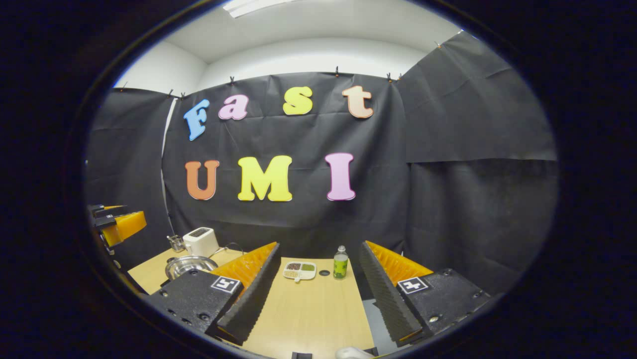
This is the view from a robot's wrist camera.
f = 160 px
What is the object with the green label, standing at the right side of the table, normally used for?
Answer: holding a drink
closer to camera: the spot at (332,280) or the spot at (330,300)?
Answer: The spot at (330,300)
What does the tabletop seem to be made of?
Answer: light-coloured wood
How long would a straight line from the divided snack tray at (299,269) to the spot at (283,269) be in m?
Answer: 0.088 m
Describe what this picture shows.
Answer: A fisheye view shows black gripper jaws with orange parts in front of a light table holding a bottle, a divided tray and other items, with colourful letters reading "Fast UMI" on a black curtain behind.
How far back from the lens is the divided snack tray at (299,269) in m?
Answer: 0.689 m
